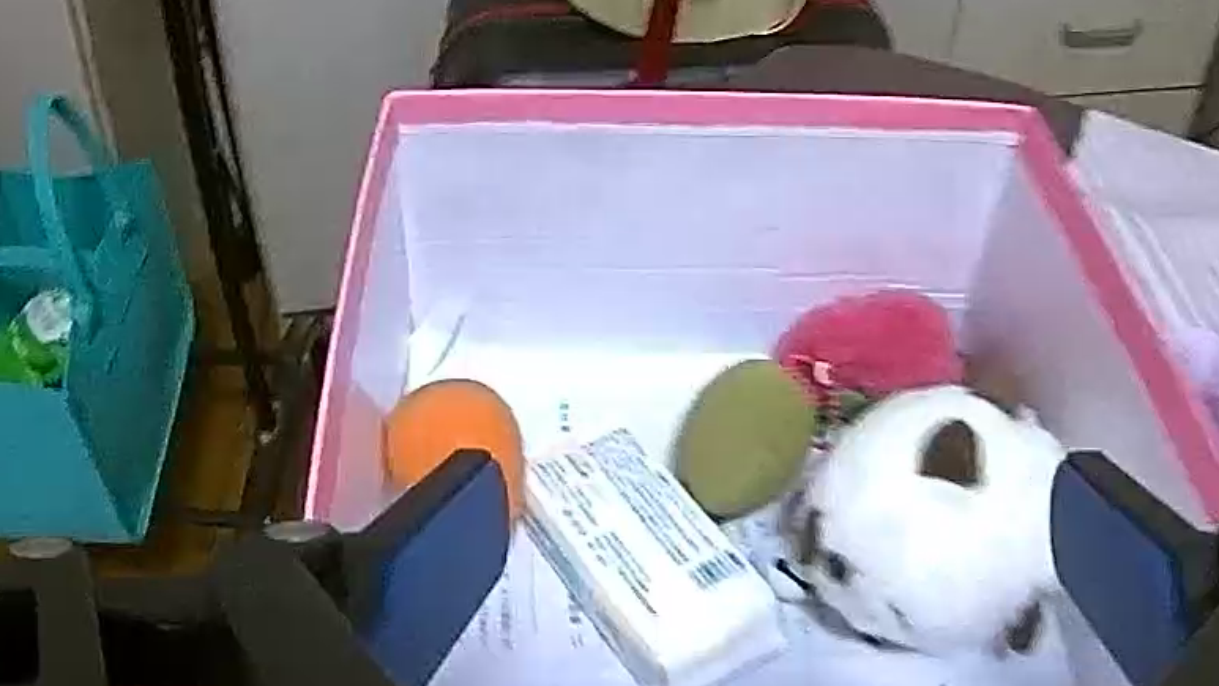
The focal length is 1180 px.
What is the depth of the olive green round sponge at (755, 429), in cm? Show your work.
True size ≈ 4.8 cm
Opposite edges: (690, 495), (799, 385)
Size in the image = √((799 - 690)² + (495 - 385)²) = 155 px
Distance from the camera = focal length · true size / size in the image = 1180 · 4.8 / 155 = 36.5 cm
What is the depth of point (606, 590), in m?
0.311
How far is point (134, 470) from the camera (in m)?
0.844
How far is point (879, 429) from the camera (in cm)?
31.3
